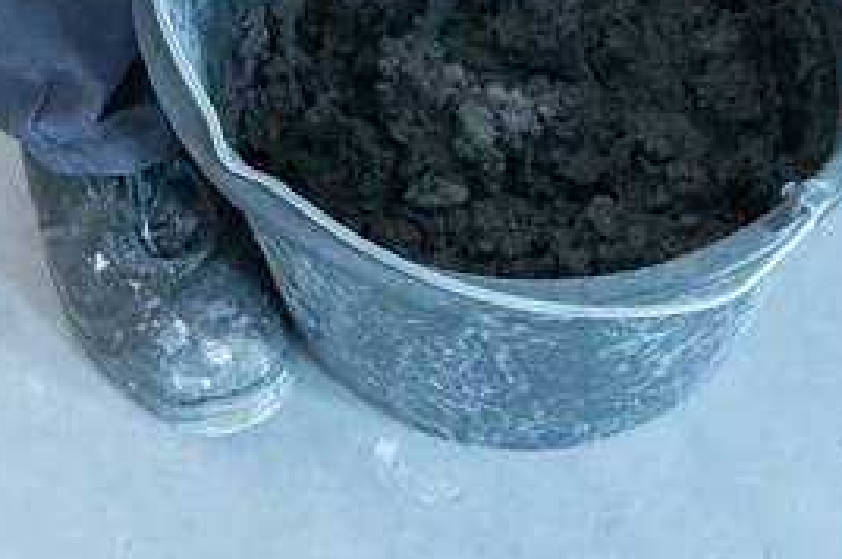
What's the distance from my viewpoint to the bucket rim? Approximately 101.7 centimeters.
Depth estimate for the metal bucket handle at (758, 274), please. Somewhere near 104.7 centimeters.
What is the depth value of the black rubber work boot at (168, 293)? The camera is 127.1 centimeters from the black rubber work boot at (168, 293).
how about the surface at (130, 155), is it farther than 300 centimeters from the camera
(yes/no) no
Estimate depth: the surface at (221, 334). Somewhere near 125.4 centimeters.
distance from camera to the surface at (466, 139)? I'd estimate 120.0 centimeters.
